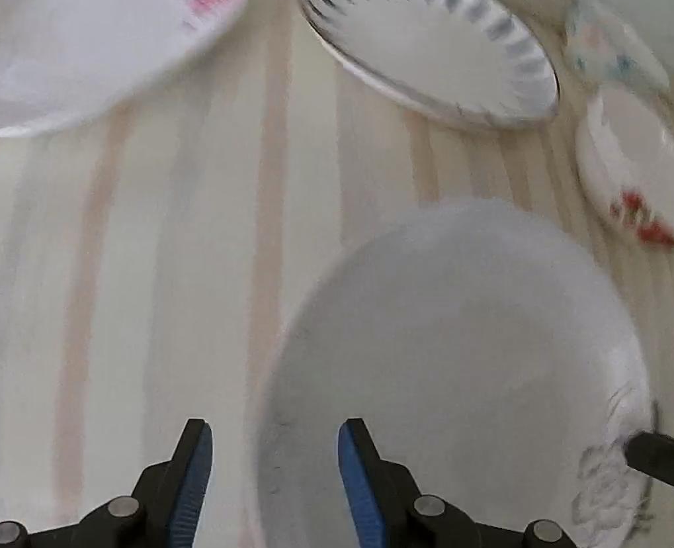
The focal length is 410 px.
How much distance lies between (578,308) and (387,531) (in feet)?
0.529

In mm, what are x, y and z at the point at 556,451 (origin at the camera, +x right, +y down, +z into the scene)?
(111, 81, 164)

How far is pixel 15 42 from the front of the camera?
0.184 metres

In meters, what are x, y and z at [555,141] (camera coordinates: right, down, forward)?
(0.164, -0.101, 0.259)

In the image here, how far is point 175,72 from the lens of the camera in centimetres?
19.8

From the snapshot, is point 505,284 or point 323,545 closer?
point 323,545

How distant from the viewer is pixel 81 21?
199 mm

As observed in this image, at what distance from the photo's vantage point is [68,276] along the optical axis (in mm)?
151

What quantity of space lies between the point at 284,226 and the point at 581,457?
0.605 feet

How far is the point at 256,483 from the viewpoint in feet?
0.363

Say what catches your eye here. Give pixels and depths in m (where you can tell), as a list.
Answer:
- pink-flowered plate (83, 38): 0.194 m
- blue-striped plate (428, 38): 0.258 m
- red-flowered bowl (639, 170)
- striped tablecloth (137, 270): 0.160 m

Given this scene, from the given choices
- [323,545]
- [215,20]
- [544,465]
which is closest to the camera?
[323,545]

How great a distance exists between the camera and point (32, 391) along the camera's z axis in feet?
0.432

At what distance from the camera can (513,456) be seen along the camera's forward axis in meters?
0.160

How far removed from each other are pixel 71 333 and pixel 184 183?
0.086 meters

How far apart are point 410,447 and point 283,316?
7.6 cm

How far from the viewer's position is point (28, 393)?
5.14 inches
